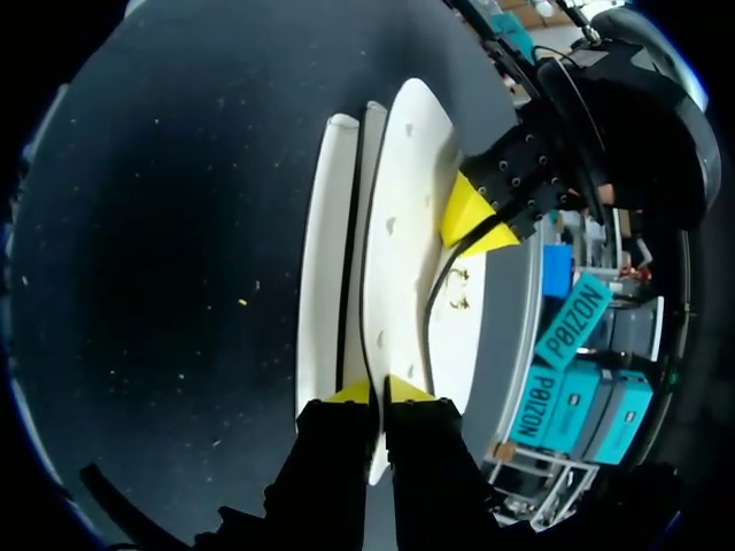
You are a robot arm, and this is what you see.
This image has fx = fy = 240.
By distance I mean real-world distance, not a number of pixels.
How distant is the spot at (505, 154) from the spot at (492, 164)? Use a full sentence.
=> The straight-line distance between the spot at (492, 164) and the spot at (505, 154) is 1.0 centimeters.
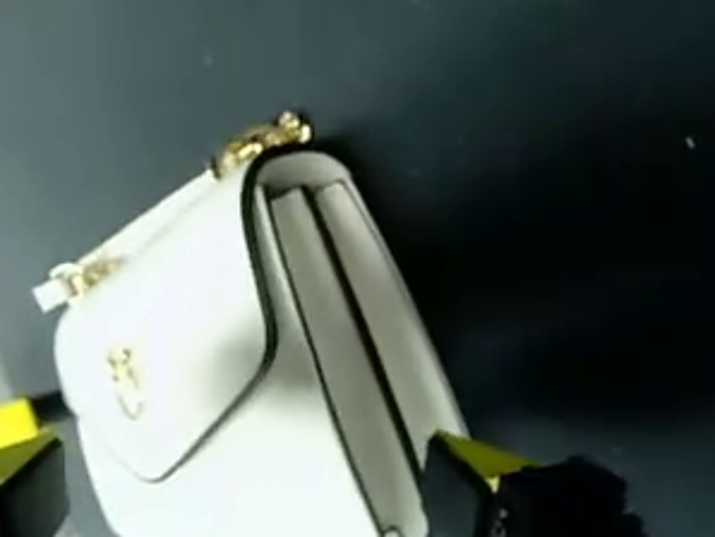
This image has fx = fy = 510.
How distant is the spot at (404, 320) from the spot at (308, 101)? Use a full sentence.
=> The straight-line distance between the spot at (308, 101) and the spot at (404, 320) is 7.8 centimeters.
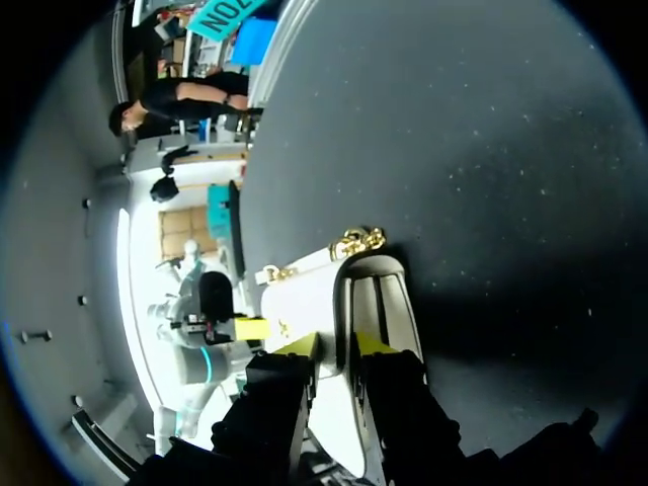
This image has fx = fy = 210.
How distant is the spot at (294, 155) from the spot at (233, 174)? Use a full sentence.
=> The straight-line distance between the spot at (233, 174) and the spot at (294, 155) is 364.2 centimeters.
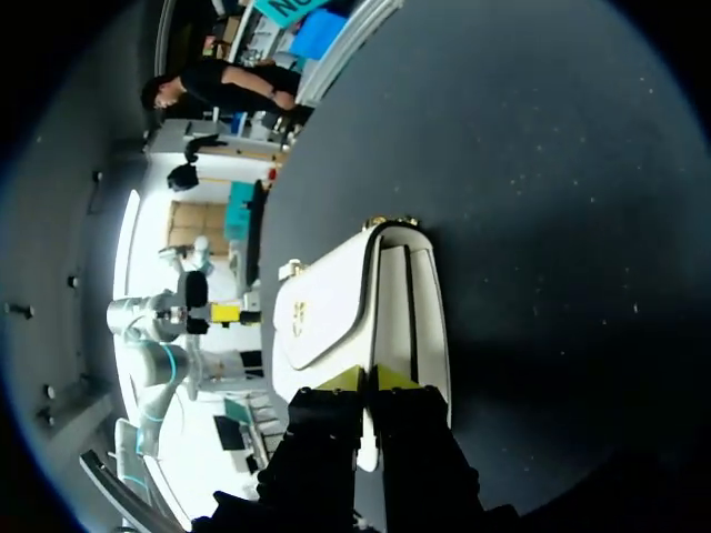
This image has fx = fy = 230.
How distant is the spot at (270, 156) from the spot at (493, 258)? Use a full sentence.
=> The straight-line distance between the spot at (493, 258) and the spot at (270, 156) is 374.1 centimeters.
